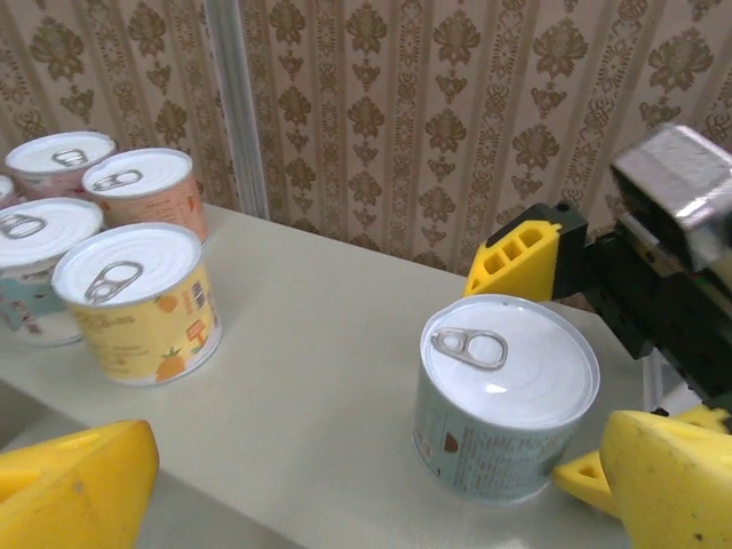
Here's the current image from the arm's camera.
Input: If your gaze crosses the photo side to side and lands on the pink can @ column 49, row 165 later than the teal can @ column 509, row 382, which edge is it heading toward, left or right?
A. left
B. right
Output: A. left
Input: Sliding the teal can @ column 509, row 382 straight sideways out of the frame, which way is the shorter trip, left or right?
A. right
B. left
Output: A. right
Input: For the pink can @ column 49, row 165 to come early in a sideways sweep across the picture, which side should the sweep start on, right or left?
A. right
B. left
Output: B. left
